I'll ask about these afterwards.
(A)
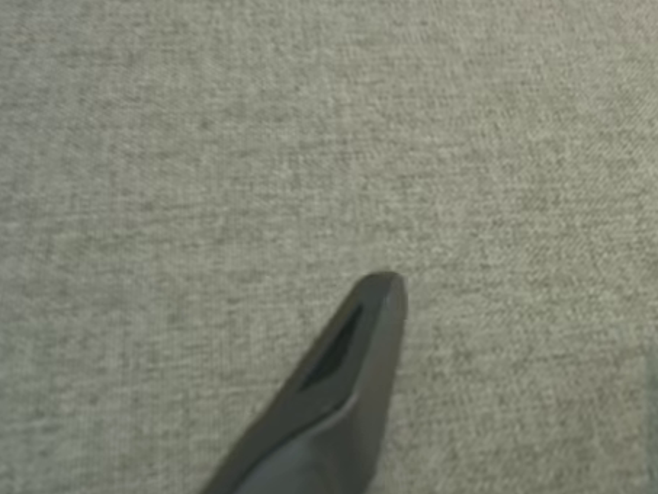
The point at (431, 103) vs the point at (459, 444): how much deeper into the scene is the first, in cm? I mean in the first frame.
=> Close to 3.7 cm.
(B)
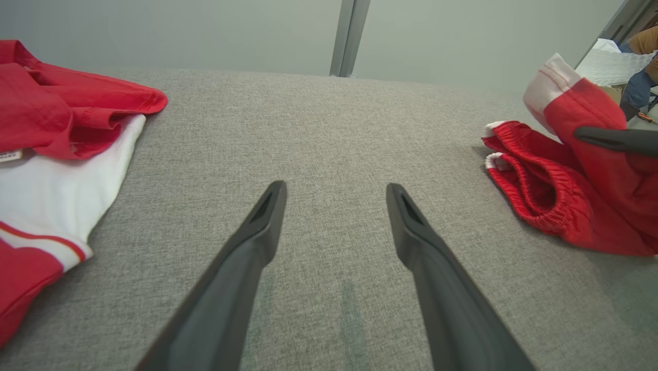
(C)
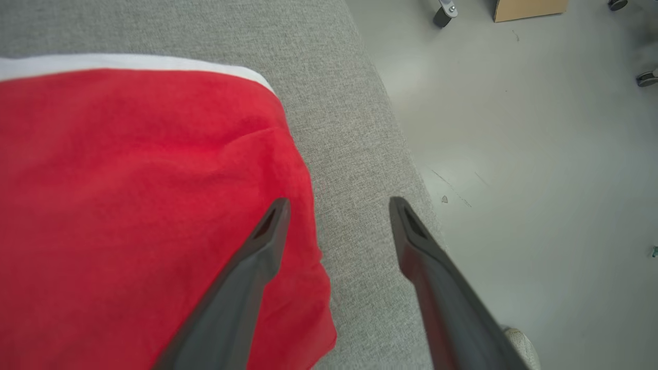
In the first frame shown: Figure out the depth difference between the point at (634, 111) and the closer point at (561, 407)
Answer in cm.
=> Just about 3.3 cm.
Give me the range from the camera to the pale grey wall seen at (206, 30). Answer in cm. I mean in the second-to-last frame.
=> Around 43.8 cm.
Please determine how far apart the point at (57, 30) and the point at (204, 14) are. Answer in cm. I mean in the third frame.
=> Close to 7.5 cm.
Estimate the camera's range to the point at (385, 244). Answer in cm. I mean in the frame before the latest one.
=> Roughly 15.3 cm.
